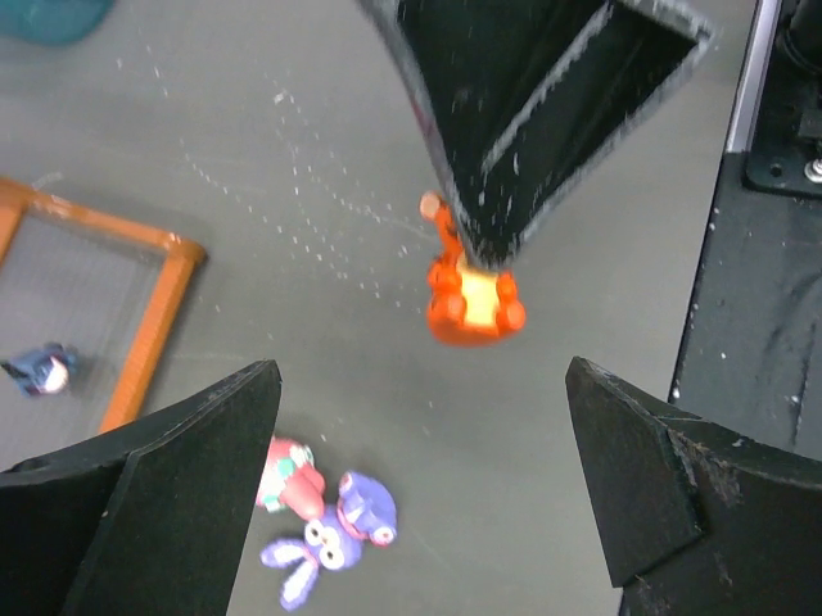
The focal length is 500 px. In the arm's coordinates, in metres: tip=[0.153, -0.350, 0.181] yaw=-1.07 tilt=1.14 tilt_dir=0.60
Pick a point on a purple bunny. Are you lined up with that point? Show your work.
Purple bunny: pixel (326, 546)
Going straight down, the gripper lands at: (483, 407)
Offset right in the image ≈ -0.086 m
Offset up in the image ≈ -0.077 m
Image right, in the arm's axes = (cos(yaw), sin(yaw)) = (cos(-1.07), sin(-1.07)) = (0.480, -0.877)
Image up, in the arm's axes = (-sin(yaw), cos(yaw)) = (0.877, 0.480)
Move = offset right × image right + offset up × image up = -0.086 × (0.480, -0.877) + (-0.077) × (0.877, 0.480) = (-0.109, 0.038) m
Target = tip + move = (0.153, -0.350) + (-0.109, 0.038) = (0.044, -0.312) m
Length of the move = √((-0.109)² + 0.038²) = 0.115 m
Lined up (within 0.02 m)? 0.115 ≥ 0.02, so no
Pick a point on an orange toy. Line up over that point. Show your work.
Orange toy: pixel (475, 308)
Going straight down, the gripper lands at: (483, 407)
Offset right in the image ≈ 0.018 m
Offset up in the image ≈ 0.018 m
Image right, in the arm's axes = (cos(yaw), sin(yaw)) = (cos(-1.07), sin(-1.07)) = (0.480, -0.877)
Image up, in the arm's axes = (-sin(yaw), cos(yaw)) = (0.877, 0.480)
Move = offset right × image right + offset up × image up = 0.018 × (0.480, -0.877) + 0.018 × (0.877, 0.480) = (0.024, -0.007) m
Target = tip + move = (0.153, -0.350) + (0.024, -0.007) = (0.177, -0.357) m
Length of the move = √(0.024² + (-0.007)²) = 0.025 m
Lined up before the move (within 0.02 m)? 0.025 ≥ 0.02, so no
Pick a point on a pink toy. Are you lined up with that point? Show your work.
Pink toy: pixel (292, 484)
Going straight down, the gripper lands at: (483, 407)
Offset right in the image ≈ -0.104 m
Offset up in the image ≈ -0.044 m
Image right, in the arm's axes = (cos(yaw), sin(yaw)) = (cos(-1.07), sin(-1.07)) = (0.480, -0.877)
Image up, in the arm's axes = (-sin(yaw), cos(yaw)) = (0.877, 0.480)
Move = offset right × image right + offset up × image up = -0.104 × (0.480, -0.877) + (-0.044) × (0.877, 0.480) = (-0.089, 0.070) m
Target = tip + move = (0.153, -0.350) + (-0.089, 0.070) = (0.064, -0.280) m
Length of the move = √((-0.089)² + 0.070²) = 0.113 m
Lined up (within 0.02 m)? 0.113 ≥ 0.02, so no
